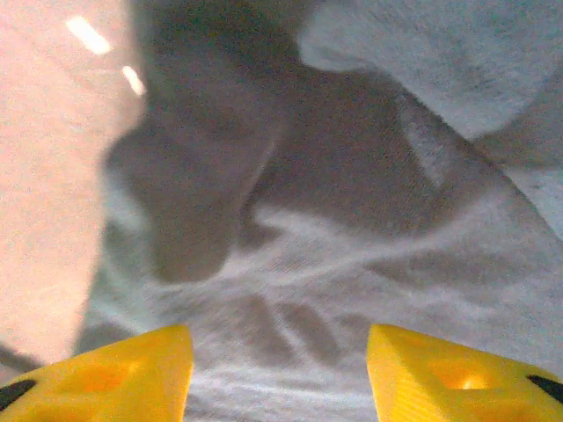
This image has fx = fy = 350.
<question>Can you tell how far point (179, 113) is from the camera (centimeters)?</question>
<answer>7.3</answer>
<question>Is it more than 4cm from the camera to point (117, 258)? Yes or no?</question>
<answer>Yes</answer>
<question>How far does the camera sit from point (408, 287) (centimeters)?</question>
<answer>10.6</answer>
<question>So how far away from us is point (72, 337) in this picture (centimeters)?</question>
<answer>12.1</answer>
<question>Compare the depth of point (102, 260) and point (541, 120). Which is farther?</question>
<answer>point (102, 260)</answer>
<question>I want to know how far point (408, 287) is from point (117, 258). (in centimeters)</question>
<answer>8.7</answer>
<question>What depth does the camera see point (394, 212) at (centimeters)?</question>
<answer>8.9</answer>
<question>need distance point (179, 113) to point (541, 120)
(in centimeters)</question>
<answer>7.9</answer>
